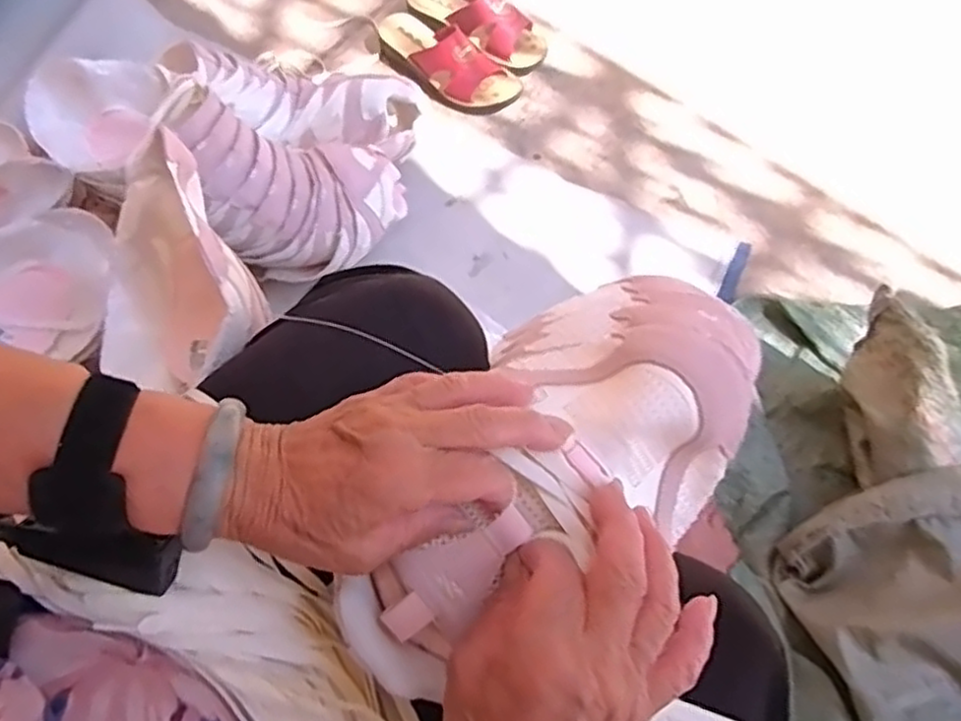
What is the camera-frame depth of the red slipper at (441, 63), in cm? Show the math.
Edge pixels: (385, 17), (505, 107)
Real size across the line of sight ≈ 21.1 cm
Size in pixels = √((505 - 385)² + (107 - 17)²) = 150 px
Focal length ≈ 710 px
Depth = focal length · real size / size in pixels = 710 · 21.1 / 150 = 99.9 cm
